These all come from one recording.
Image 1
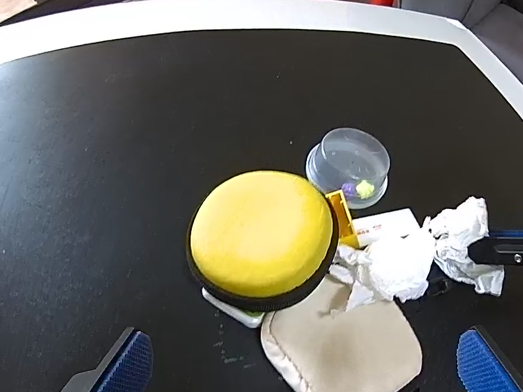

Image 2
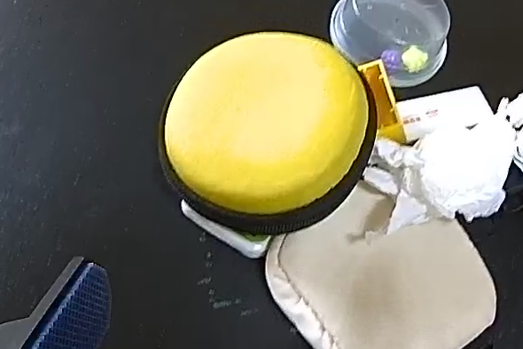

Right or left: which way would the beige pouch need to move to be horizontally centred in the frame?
Left
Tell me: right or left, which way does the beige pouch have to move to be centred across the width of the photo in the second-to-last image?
Left
